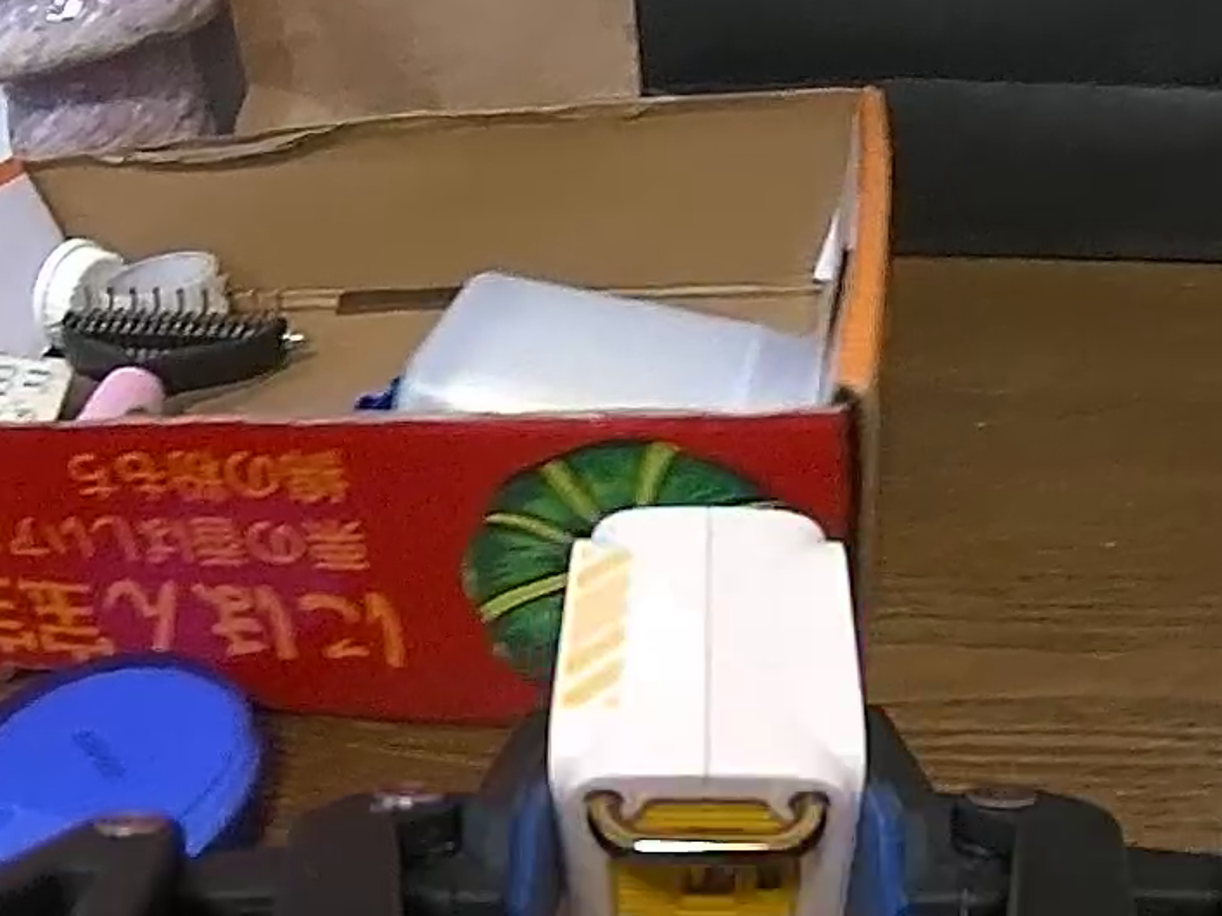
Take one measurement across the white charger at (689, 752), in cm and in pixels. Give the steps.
True size ~ 3.0 cm
Edges: (550, 752), (866, 752)
Size in the image = 866 - 550 = 316 px
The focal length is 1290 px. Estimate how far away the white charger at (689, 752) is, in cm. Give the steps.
Depth = focal length * true size / size in the image = 1290 * 3.0 / 316 = 12.2 cm
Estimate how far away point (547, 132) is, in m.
0.415
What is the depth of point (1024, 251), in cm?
45.2
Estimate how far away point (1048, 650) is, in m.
0.254
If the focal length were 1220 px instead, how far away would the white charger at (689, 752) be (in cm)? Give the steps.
Depth = focal length * true size / size in the image = 1220 * 3.0 / 316 = 11.6 cm
